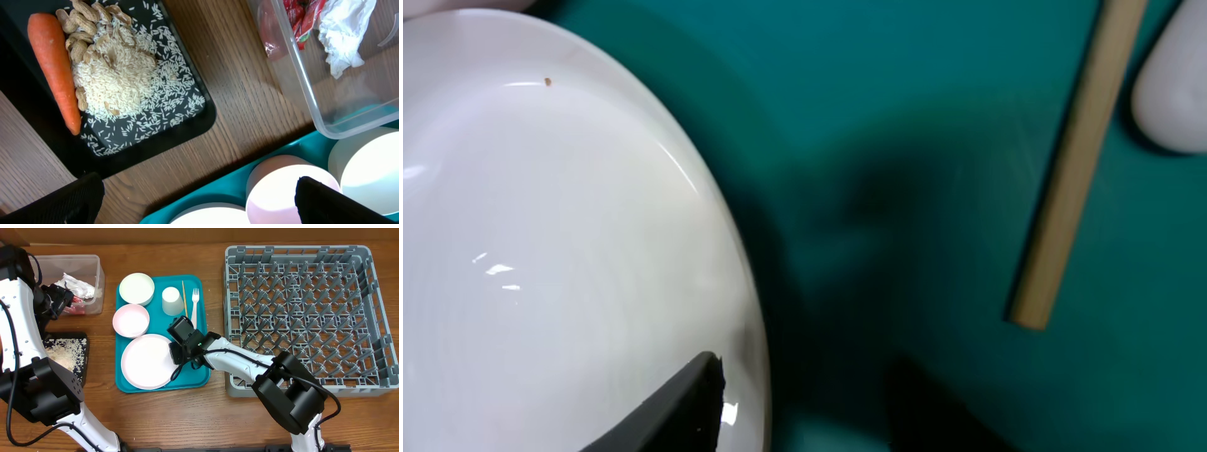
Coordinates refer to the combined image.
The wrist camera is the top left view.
gripper lateral delta to the carrot @ (56,68) (cm):
left: 15.1
end effector tip to the black tray @ (187,118) distance (cm):
16.7
depth to the carrot @ (56,68) (cm):
21.1
